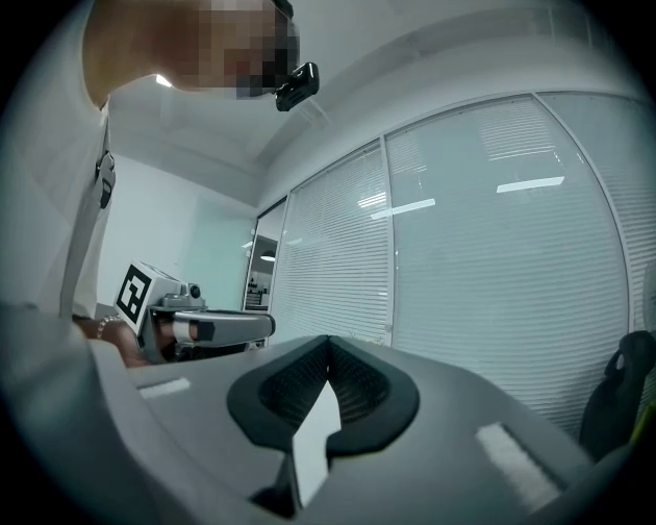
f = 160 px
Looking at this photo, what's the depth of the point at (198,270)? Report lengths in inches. Roughly 66.1 in from the viewpoint.
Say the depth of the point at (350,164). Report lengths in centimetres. The depth is 112.1 cm.
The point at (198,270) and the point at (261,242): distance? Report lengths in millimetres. Best guess: 1050 mm.
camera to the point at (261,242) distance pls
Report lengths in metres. 2.440 m.
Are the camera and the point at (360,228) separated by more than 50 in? No.
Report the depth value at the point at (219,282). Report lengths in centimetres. 184.7 cm or so.
